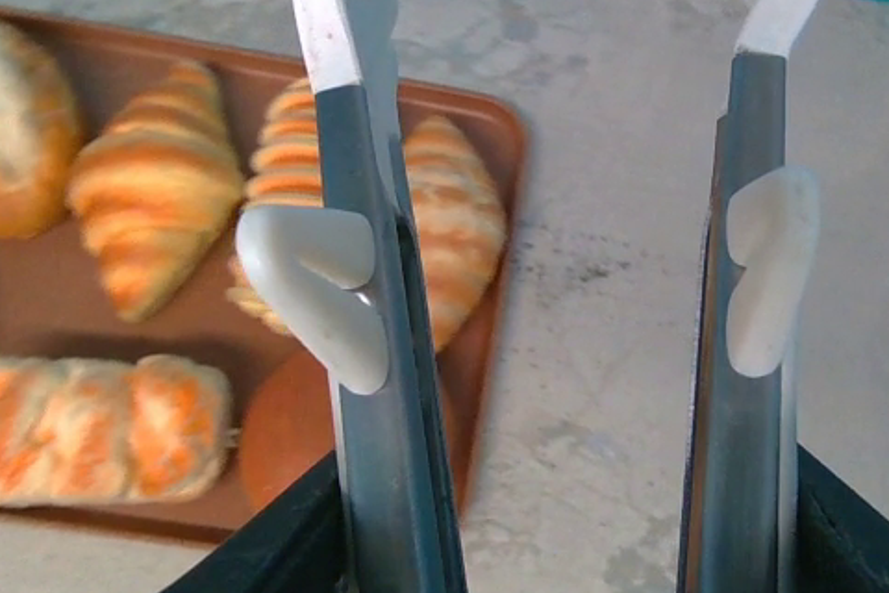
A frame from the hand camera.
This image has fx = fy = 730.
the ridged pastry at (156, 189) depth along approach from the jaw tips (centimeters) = 24
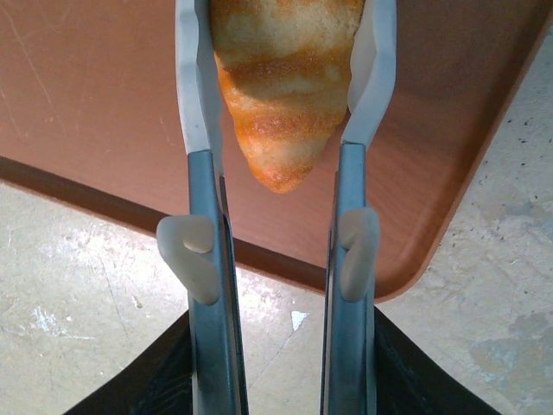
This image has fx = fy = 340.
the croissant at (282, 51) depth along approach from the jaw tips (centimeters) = 6
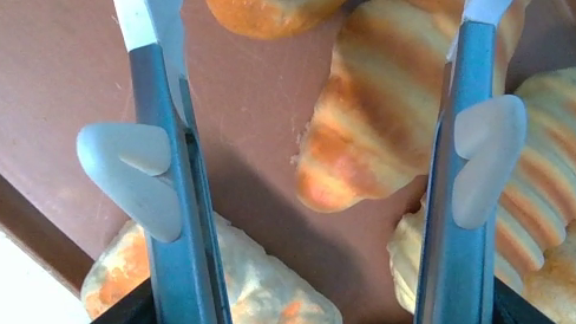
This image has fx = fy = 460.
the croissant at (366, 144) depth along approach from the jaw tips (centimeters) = 9
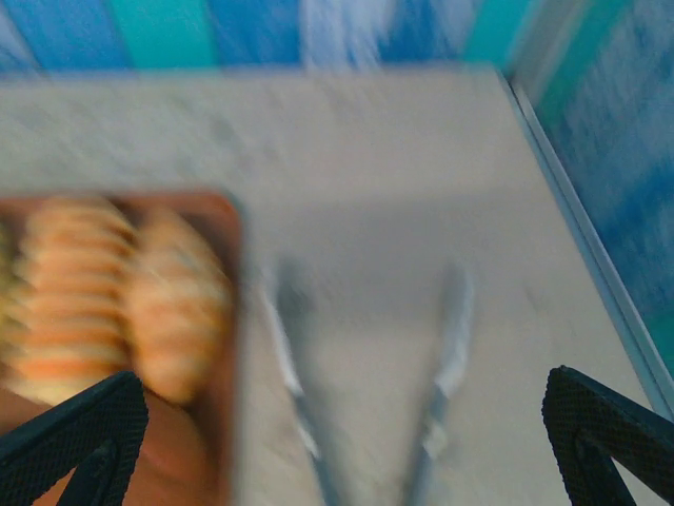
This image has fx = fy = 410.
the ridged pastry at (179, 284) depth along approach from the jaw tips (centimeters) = 15
